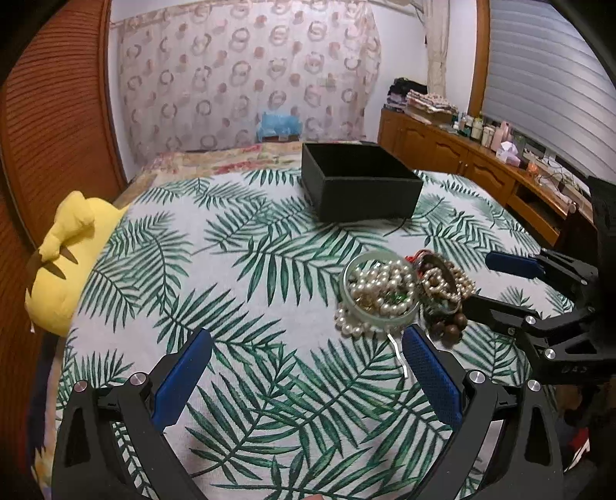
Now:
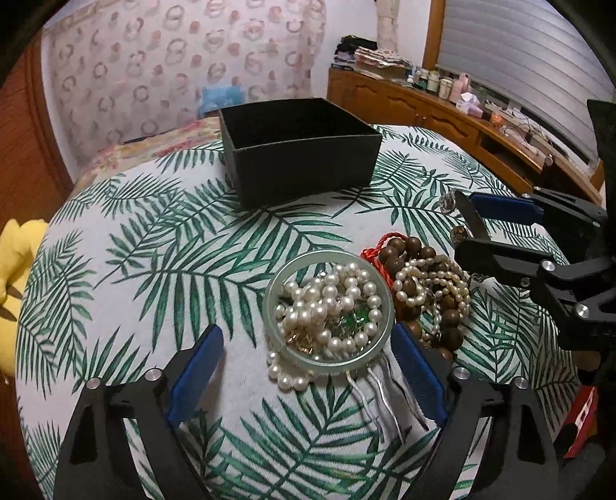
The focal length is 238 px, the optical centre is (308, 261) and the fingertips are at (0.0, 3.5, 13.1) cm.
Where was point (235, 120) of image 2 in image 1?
[323, 154]
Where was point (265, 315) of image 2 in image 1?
[341, 284]
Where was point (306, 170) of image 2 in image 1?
[369, 201]
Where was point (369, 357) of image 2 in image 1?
[404, 321]
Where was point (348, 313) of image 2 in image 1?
[392, 292]
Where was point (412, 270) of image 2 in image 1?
[436, 272]
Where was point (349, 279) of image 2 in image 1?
[395, 270]
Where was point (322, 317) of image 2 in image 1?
[378, 289]
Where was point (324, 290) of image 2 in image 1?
[380, 274]
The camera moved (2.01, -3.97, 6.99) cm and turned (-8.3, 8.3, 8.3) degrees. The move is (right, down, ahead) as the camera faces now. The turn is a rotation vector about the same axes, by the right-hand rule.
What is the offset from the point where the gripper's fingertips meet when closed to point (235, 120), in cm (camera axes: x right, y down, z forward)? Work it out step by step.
Same point in image 1: (323, 154)
Lens distortion: too large to triangulate
Depth ~ 22.4 cm
Right of the camera ~ -8.2 cm
Down from the camera ~ -16.0 cm
Offset = (right, down, depth) - fingertips = (-8.2, -16.0, 22.4) - (0.0, 3.5, 13.1) = (-8.2, -19.5, 9.3) cm
Is that point where the fingertips would close? no
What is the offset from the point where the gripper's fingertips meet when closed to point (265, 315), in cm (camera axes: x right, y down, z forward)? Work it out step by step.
Same point in image 1: (341, 284)
Lens distortion: small
Corrected for the turn = (341, 284) rotated by (8.3, -8.3, -8.3) degrees = (307, 247)
Parallax in y = 247 - 315 = -68 px
Pixels from centre = 247 - 261 = -14 px
Depth = (focal length * move down - pixels from centre * move ahead) / parallax = (238 * (-3.97) - (-14) * 6.99) / (-68) = (-944.86 - (-97.86)) / (-68) = -847 / (-68) = 12.5 cm
Right of the camera = (x - centre x) * depth / focal length = (265 - 308) * 12.5 / 238 = -2.3 cm
Down from the camera = (y - centre y) * depth / focal length = (315 - 261) * 12.5 / 238 = 2.8 cm
Offset = (right, down, depth) - fingertips = (-2.3, 2.8, 12.5) - (0.0, 3.5, 13.1) = (-2.3, -0.7, -0.6) cm
Is that point where the fingertips would close? maybe
